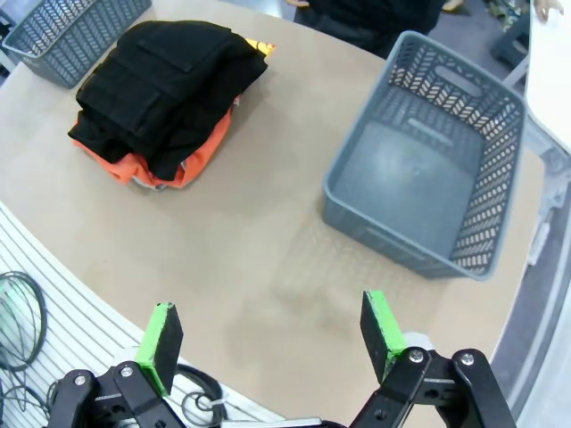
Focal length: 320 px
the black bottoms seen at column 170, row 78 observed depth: 35.1 cm.
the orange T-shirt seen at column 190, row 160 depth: 43.3 cm.
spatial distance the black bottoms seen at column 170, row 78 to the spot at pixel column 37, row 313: 58.8 cm.
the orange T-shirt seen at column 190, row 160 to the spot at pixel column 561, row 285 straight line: 188.4 cm.
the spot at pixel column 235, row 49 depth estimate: 36.1 cm.
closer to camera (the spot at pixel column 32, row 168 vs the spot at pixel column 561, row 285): The spot at pixel column 32, row 168.
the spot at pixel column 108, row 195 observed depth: 46.6 cm.
